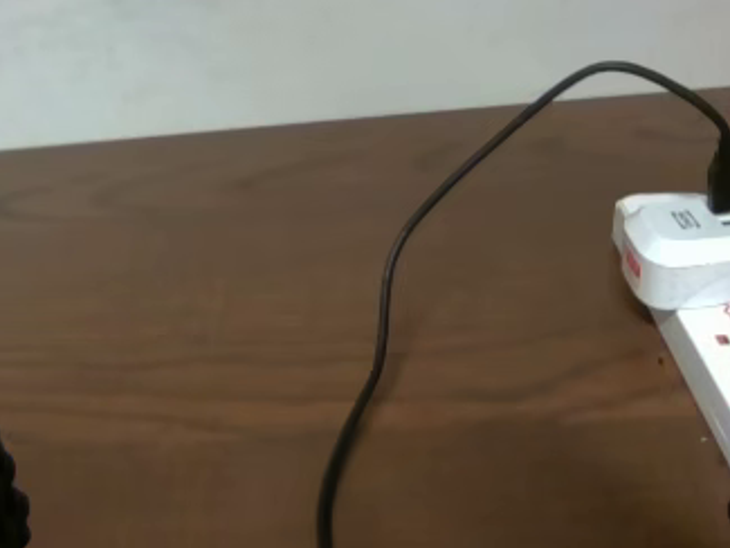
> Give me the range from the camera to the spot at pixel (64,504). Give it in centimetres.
31.4 centimetres.
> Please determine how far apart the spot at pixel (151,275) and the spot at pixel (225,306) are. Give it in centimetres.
6.5 centimetres.
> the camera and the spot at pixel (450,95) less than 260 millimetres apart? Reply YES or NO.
NO.
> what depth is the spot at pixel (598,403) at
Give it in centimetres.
32.5 centimetres.
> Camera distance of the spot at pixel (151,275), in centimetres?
44.7 centimetres.
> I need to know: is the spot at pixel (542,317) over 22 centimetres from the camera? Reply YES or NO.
YES.
